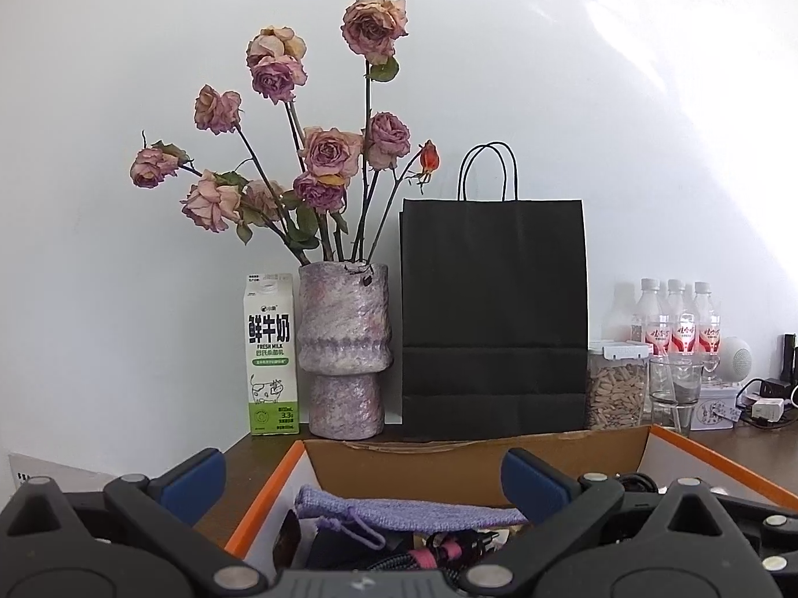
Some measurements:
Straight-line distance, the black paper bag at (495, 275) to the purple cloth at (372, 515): forty-two centimetres.
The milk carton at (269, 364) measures seven centimetres across.
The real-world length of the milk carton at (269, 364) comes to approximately twenty-three centimetres.
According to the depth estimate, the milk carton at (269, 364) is sixty centimetres from the camera.
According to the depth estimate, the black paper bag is fifty-four centimetres from the camera.
